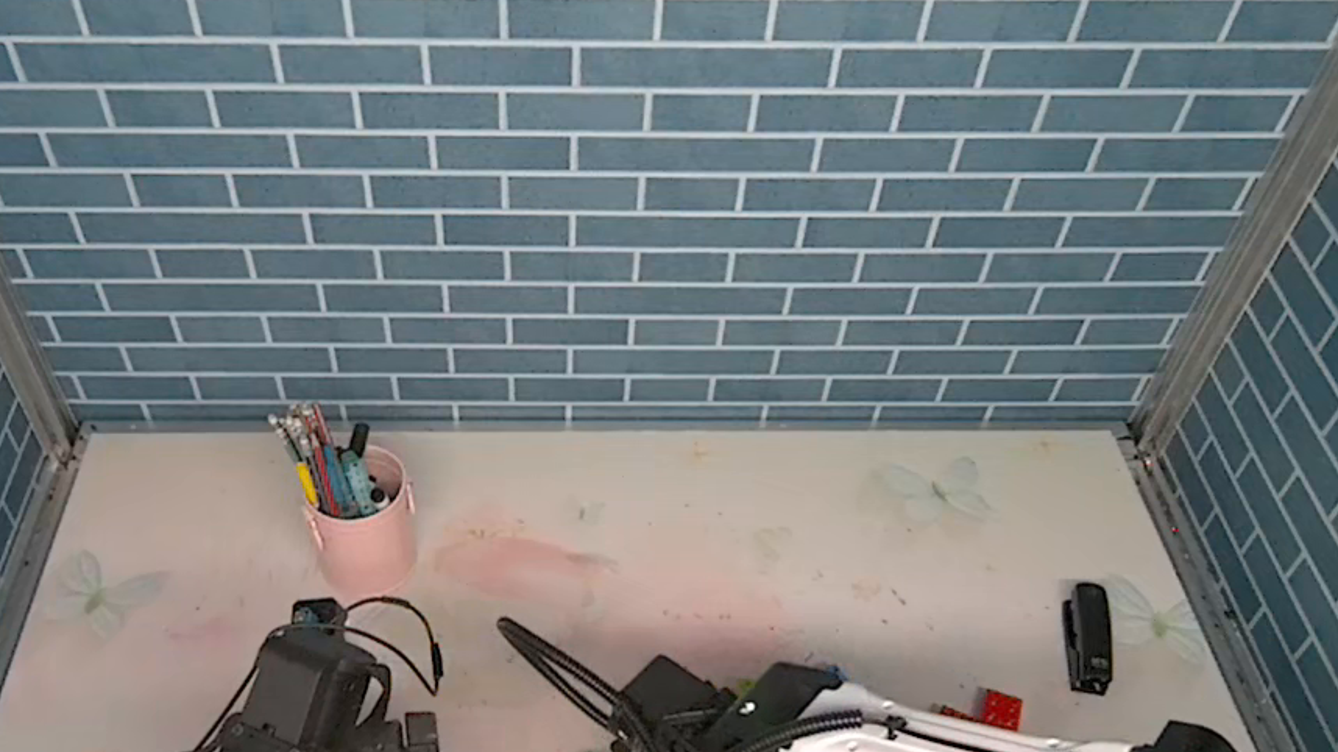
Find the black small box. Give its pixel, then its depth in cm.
(1081, 623), 104.4 cm
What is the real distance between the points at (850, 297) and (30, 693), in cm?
85.8
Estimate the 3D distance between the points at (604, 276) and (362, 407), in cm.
31.4
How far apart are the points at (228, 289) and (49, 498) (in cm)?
32.1
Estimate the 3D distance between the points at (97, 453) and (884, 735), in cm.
94.3
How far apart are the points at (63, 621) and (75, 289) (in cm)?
32.6
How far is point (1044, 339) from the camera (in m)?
1.190
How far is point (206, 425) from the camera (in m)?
1.256
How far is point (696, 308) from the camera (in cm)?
115.0
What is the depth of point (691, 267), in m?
1.112
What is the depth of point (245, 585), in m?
1.118
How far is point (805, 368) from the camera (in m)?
1.215
